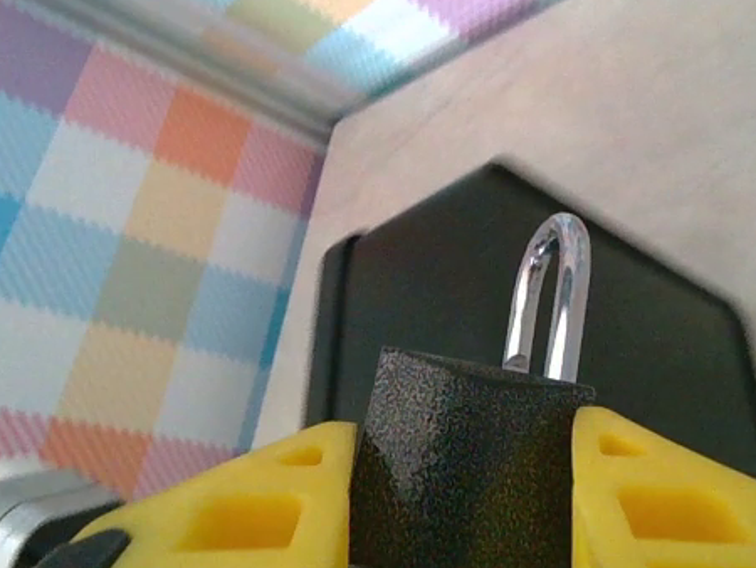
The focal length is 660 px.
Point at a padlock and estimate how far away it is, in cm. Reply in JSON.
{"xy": [461, 479], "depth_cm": 8.6}
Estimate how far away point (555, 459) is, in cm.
8.4
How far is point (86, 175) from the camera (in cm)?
63.1
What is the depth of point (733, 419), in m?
0.25
